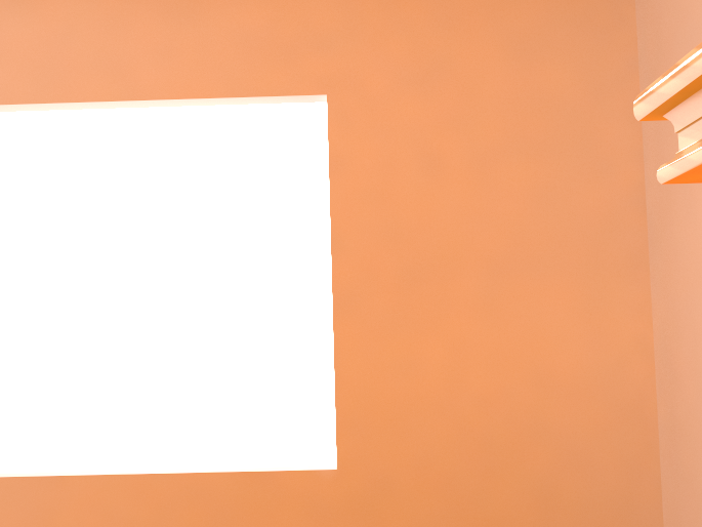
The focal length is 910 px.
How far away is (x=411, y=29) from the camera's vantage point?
3.37 m

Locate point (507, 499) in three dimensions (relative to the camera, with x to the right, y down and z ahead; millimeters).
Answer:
(553, 834, 3223)

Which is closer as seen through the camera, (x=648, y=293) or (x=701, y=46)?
(x=701, y=46)

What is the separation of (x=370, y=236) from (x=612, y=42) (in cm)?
114

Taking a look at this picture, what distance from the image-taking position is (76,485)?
10.5 ft

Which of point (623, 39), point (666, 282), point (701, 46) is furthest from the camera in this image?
point (623, 39)

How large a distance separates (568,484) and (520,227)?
3.04 ft

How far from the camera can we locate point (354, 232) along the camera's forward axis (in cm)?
330

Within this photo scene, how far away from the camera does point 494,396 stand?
10.7ft

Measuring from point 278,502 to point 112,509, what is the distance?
23.3 inches

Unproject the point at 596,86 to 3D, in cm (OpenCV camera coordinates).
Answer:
(90, -64, 337)

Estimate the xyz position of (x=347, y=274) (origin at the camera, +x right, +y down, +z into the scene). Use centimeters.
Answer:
(-1, 4, 329)

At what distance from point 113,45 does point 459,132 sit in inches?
51.9

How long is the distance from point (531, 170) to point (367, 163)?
23.4 inches

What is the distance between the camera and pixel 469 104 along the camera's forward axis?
3.35 meters

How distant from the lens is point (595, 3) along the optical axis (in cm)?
340

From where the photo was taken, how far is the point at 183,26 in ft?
11.0

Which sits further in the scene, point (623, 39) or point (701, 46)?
point (623, 39)

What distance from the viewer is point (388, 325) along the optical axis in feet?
10.7

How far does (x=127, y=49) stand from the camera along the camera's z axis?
3348 millimetres

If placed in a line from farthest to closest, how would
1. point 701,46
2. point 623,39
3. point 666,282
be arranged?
point 623,39 > point 666,282 > point 701,46

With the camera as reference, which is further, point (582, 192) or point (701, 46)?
point (582, 192)

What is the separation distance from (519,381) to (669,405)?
506 millimetres
